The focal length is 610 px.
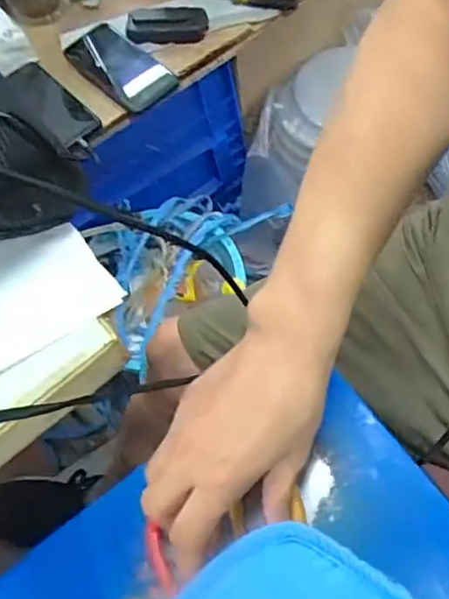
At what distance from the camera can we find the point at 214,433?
0.366 m

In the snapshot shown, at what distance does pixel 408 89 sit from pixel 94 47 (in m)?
0.717

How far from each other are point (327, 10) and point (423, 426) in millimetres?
764

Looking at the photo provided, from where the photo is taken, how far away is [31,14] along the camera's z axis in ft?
2.967

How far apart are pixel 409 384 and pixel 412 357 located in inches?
0.91

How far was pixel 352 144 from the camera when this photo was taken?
35.2 cm

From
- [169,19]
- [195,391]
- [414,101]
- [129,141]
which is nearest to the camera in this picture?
[414,101]

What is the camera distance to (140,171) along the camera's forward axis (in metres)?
1.001

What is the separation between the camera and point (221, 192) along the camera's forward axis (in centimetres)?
114.7

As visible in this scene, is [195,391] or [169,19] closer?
[195,391]

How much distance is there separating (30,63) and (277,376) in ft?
2.232

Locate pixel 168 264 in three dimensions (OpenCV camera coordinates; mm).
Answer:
(-84, -55, 983)

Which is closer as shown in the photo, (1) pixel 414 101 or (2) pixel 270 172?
(1) pixel 414 101

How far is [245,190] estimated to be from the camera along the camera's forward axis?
3.613 feet

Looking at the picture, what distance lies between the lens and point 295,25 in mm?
936

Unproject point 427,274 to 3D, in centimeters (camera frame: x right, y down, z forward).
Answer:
(17.2, -2.1, 49.8)

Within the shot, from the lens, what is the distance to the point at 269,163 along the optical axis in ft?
3.505

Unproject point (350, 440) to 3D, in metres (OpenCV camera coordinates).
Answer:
(0.092, 0.102, 0.436)

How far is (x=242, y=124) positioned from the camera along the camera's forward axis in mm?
1068

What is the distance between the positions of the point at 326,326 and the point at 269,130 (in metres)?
0.733

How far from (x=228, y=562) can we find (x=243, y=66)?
81.7cm

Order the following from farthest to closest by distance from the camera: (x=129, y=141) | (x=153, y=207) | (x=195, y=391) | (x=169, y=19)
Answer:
(x=153, y=207) > (x=129, y=141) > (x=169, y=19) > (x=195, y=391)
